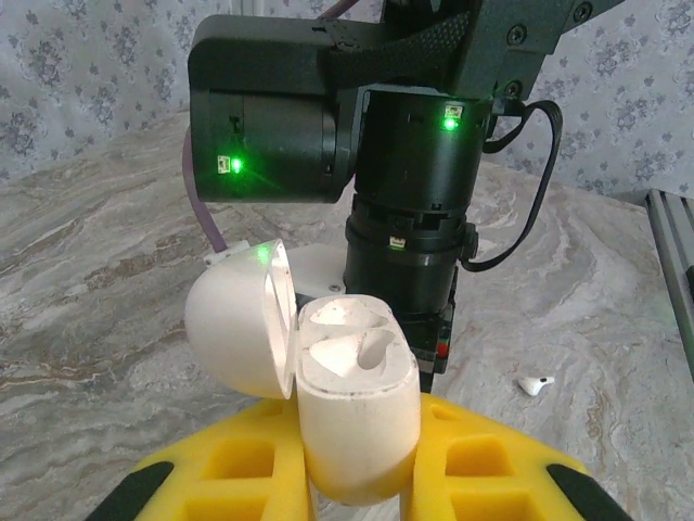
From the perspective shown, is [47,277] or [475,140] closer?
[475,140]

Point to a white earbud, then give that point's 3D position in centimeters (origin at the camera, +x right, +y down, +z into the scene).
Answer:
(534,383), at (14.0, 9.5, 32.7)

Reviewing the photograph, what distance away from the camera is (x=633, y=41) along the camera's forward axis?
1.864 ft

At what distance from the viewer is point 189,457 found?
0.209 ft

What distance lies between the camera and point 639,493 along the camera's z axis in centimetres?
28.2

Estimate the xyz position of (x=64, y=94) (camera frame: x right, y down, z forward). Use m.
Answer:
(-0.354, -0.204, 0.518)

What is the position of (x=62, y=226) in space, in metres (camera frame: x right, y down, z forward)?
(-0.289, -0.035, 0.420)

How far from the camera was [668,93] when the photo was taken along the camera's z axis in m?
0.58

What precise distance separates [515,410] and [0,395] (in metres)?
0.36

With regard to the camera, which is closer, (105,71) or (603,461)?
(603,461)

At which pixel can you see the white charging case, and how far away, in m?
(352,402), 0.061 m

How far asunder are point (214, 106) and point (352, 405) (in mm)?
126

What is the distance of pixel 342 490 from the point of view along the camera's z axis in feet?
0.22

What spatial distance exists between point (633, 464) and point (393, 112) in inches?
11.85

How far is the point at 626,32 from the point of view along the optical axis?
566mm

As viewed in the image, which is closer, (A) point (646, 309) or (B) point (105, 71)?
(A) point (646, 309)

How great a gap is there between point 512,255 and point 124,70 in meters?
0.57

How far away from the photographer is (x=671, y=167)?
631 millimetres

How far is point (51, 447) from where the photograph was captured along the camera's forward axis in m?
0.26
